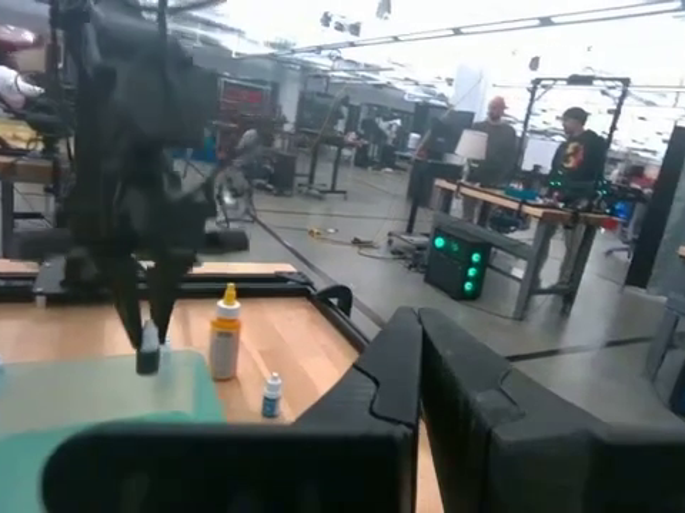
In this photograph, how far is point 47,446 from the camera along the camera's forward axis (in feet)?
1.42

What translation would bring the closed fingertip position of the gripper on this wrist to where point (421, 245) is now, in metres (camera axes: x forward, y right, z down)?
(4.119, 0.717, -0.118)

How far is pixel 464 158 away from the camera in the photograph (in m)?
3.56

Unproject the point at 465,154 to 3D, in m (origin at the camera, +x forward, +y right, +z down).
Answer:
(3.535, 0.959, -0.791)

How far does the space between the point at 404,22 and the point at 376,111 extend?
1077 mm

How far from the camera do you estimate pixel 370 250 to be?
4390mm

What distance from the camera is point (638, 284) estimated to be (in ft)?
13.73

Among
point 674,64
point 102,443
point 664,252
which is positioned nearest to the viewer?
point 102,443

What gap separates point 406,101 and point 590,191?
8.211 feet

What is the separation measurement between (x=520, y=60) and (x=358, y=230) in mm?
2653

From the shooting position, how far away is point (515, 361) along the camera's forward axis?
8.853 ft

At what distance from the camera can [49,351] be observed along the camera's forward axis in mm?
575

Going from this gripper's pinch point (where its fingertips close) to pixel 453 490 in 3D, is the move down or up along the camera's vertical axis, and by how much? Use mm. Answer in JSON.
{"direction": "down", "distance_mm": 20}

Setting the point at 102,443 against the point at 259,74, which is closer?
the point at 102,443

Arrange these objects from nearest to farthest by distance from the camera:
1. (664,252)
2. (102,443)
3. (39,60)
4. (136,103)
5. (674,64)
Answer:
(102,443)
(136,103)
(39,60)
(664,252)
(674,64)

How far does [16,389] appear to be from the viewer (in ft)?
1.41

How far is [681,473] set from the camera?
0.110 ft

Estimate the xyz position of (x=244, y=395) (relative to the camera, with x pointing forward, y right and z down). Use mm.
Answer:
(555, -115, 165)

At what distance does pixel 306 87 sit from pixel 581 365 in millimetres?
4077

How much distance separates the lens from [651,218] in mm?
4091

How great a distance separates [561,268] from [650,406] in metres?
1.58

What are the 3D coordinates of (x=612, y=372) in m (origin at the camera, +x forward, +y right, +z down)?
(2.697, 1.625, 0.698)

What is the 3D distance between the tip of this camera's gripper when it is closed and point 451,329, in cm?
2.2

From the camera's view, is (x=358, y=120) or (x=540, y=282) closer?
(x=540, y=282)

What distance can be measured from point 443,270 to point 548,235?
0.82 m

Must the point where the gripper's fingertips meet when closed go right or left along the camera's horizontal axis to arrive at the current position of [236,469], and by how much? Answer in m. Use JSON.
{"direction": "left", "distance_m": 0.023}

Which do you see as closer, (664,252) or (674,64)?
(664,252)
